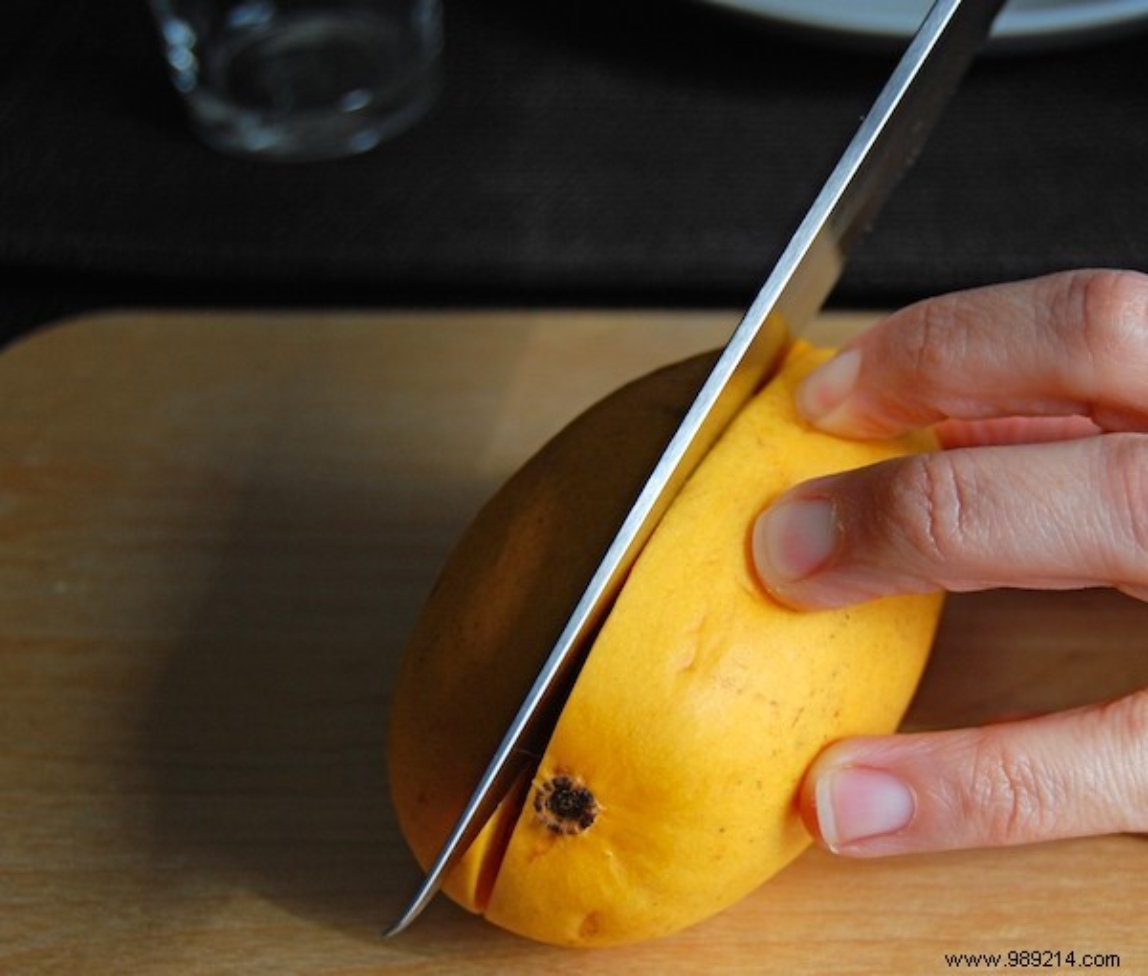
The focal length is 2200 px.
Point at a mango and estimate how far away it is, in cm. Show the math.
Location: (647, 678)
Endpoints: (504, 925), (819, 351)
Size in the image = √((819 − 504)² + (925 − 351)²) = 655 px
Physical size ≈ 9.0 cm
Distance from the camera = focal length × physical size ÷ size in the image = 2200 × 9.0 ÷ 655 = 30.2 cm
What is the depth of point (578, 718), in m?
0.29
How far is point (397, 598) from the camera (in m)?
0.38
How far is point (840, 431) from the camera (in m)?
0.33
